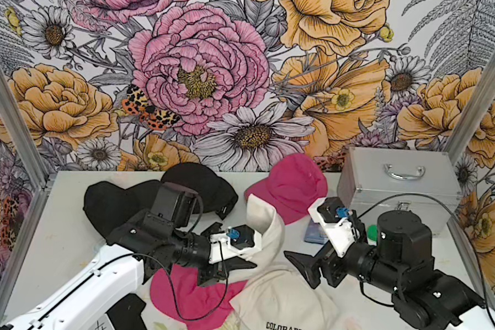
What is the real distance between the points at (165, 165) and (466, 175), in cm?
85.5
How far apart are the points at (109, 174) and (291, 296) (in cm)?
68.1
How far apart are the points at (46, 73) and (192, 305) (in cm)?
66.2
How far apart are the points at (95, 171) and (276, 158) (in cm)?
54.8
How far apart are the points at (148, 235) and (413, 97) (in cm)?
83.0
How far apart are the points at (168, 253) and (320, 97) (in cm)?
66.5
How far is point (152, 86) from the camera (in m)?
1.050
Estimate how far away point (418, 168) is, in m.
1.021
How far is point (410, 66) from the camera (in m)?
1.019
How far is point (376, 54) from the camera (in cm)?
99.3
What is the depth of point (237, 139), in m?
1.184
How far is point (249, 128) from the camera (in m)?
1.149
